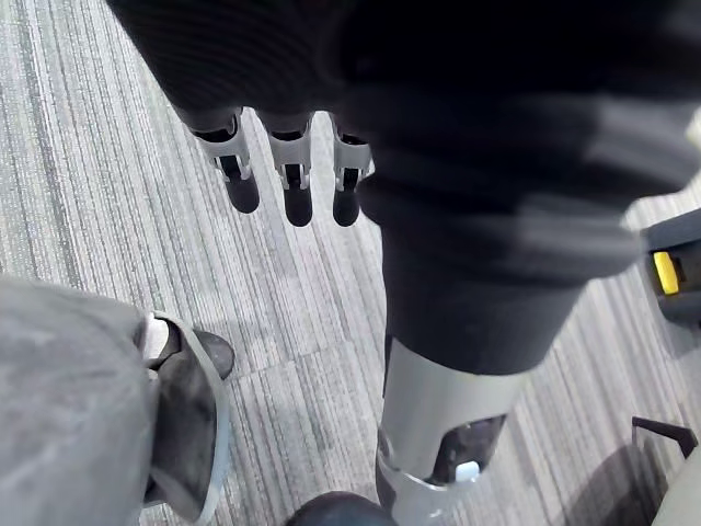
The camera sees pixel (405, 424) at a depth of 0.09 metres.
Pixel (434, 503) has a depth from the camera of 0.10 metres.
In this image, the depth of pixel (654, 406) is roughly 0.80 metres.
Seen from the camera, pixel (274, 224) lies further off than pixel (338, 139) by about 0.33 metres.
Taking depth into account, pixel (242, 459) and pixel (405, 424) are 0.37 metres apart.
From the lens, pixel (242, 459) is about 0.38 metres away.
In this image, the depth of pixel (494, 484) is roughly 0.53 metres.
